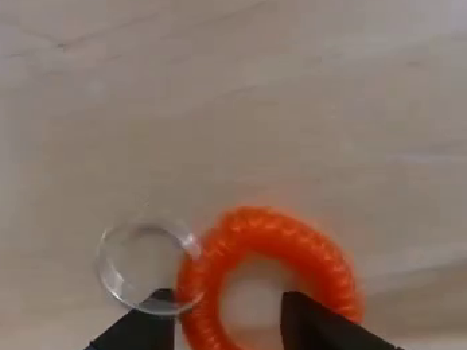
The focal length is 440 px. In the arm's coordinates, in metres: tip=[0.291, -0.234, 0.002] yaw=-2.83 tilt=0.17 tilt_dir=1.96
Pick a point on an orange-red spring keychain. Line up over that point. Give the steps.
Orange-red spring keychain: at (253, 232)
Where the gripper would land: (235, 308)
Offset right in the picture: about 0.002 m
Offset up in the picture: about 0.023 m
Picture right, in the arm's axes = (cos(yaw), sin(yaw)) = (cos(-2.83), sin(-2.83)) = (-0.952, -0.307)
Picture up, in the arm's axes = (-sin(yaw), cos(yaw)) = (0.307, -0.952)
Move = offset right * picture right + offset up * picture up = 0.002 * (-0.952, -0.307) + 0.023 * (0.307, -0.952) = (0.005, -0.023) m
Target = tip + move = (0.291, -0.234) + (0.005, -0.023) = (0.296, -0.257) m
Distance to move = sqrt(0.005^2 + (-0.023)^2) = 0.024 m
Lined up already (within 0.02 m)? 0.024 >= 0.02, so no
